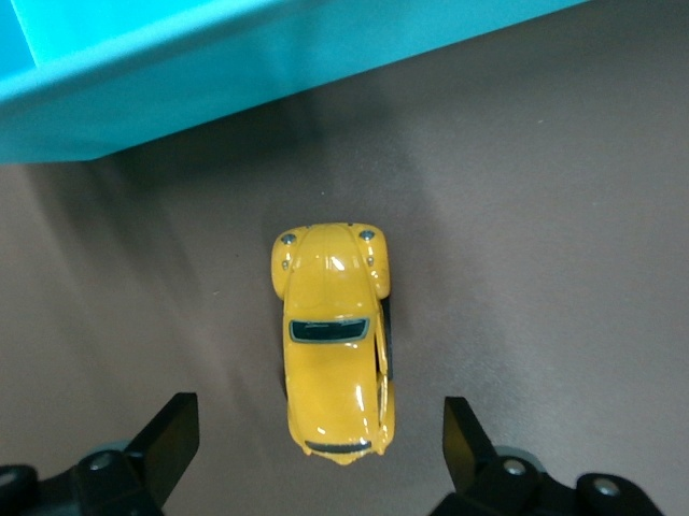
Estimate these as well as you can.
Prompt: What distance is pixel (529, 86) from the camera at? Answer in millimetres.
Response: 163

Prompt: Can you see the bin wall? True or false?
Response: True.

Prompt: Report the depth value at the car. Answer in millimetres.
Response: 156

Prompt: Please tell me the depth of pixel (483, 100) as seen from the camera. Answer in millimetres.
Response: 165

